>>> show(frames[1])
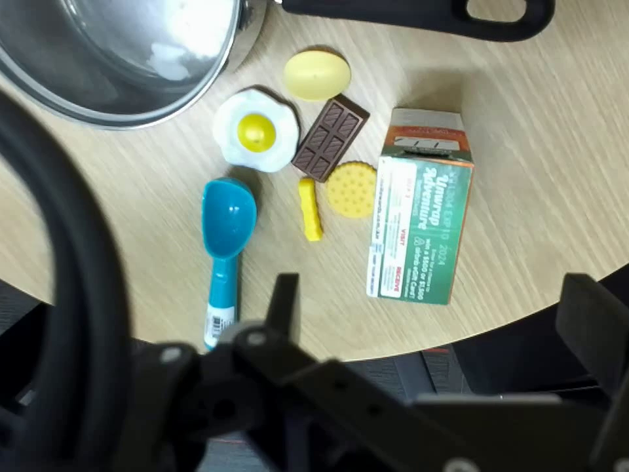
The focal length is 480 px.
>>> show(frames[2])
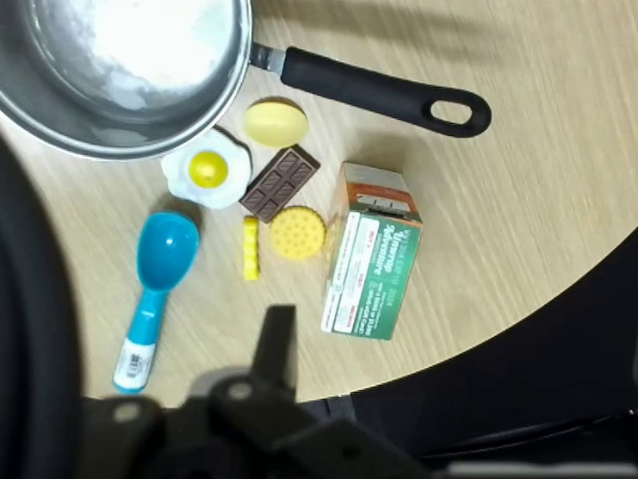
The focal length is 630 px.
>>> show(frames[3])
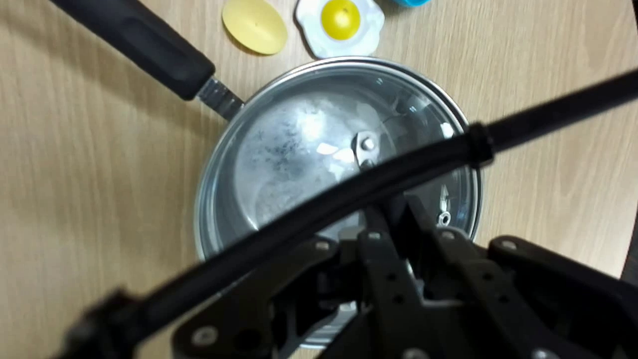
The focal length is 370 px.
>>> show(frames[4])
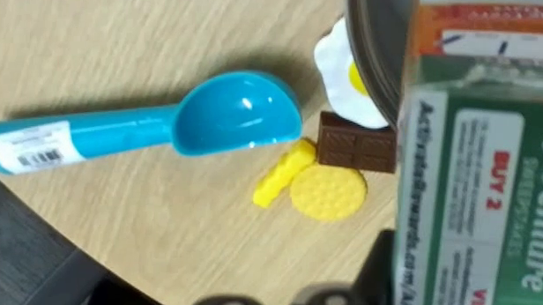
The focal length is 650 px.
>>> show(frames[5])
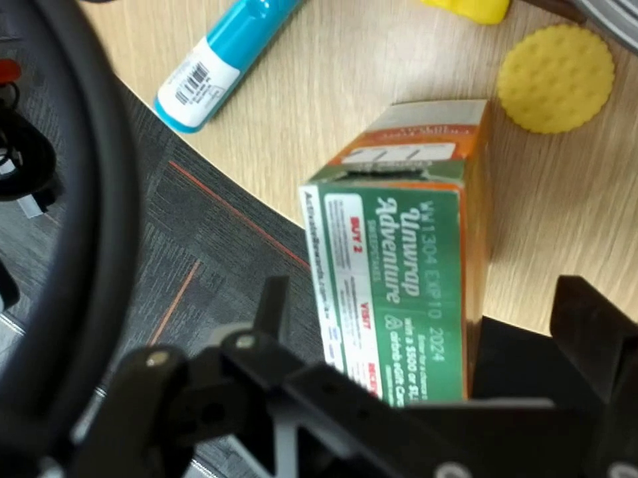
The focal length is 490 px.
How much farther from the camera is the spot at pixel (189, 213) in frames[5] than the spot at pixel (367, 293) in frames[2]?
85.0cm
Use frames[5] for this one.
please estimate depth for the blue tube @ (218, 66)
approximately 24.3cm
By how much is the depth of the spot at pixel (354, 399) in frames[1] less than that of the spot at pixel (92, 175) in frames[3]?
17.8cm
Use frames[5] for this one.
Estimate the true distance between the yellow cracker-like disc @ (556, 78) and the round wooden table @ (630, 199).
approximately 7.0cm
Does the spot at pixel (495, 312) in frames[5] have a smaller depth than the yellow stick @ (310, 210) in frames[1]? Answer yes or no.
yes
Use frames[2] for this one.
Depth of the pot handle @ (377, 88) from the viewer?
approximately 37.0cm
